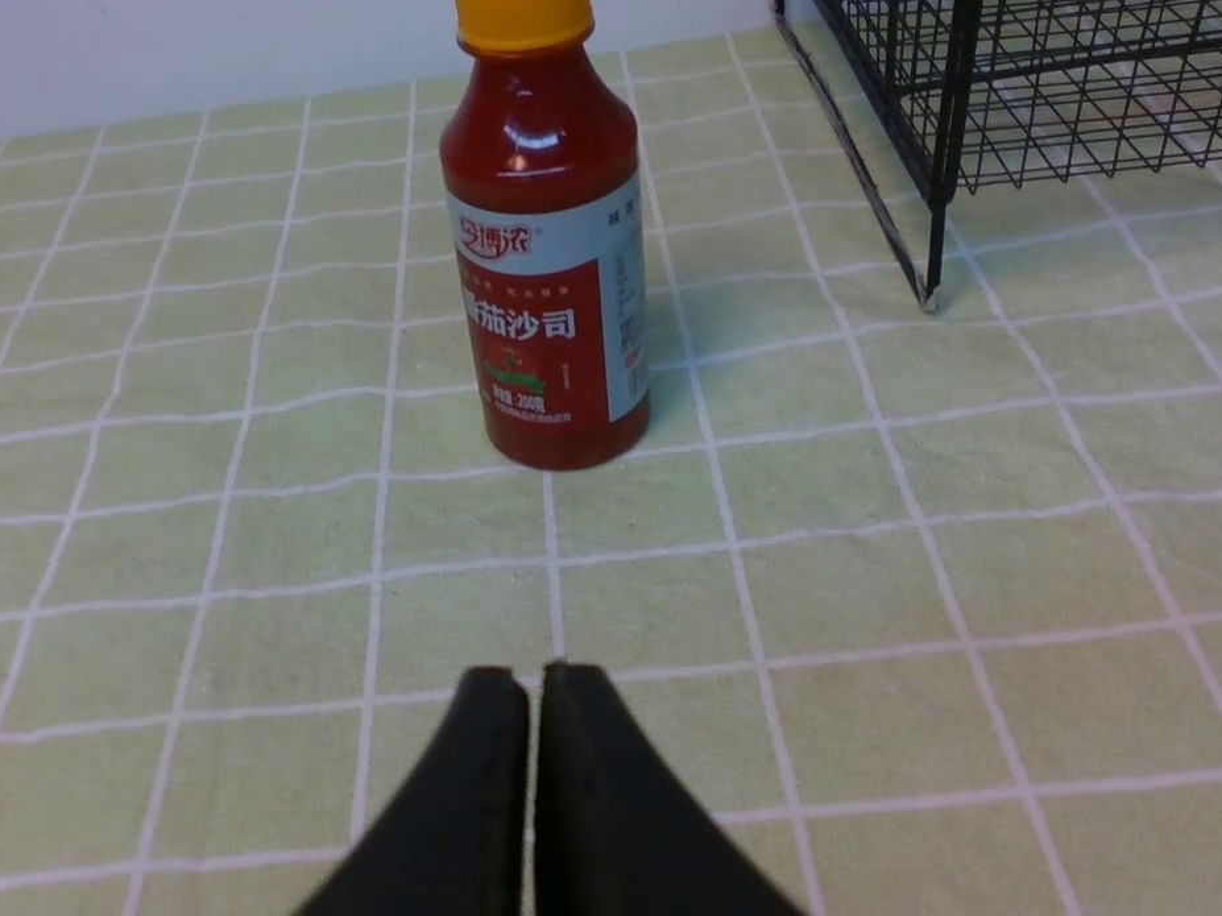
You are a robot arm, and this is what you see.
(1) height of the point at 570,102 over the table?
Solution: 10.8 cm.
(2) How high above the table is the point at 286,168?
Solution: 0.0 cm.
